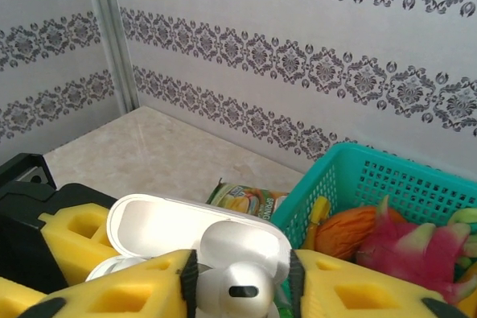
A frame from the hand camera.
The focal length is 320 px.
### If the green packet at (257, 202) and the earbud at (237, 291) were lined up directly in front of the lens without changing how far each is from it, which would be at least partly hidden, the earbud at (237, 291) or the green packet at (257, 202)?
The green packet

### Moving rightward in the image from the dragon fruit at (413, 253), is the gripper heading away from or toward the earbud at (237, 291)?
Away from

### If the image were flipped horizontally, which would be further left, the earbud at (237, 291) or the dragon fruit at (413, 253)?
The dragon fruit

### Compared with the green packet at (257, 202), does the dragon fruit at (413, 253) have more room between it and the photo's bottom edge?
No

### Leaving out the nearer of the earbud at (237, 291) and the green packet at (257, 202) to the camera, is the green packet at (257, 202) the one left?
Yes

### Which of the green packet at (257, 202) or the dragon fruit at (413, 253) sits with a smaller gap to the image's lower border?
The dragon fruit

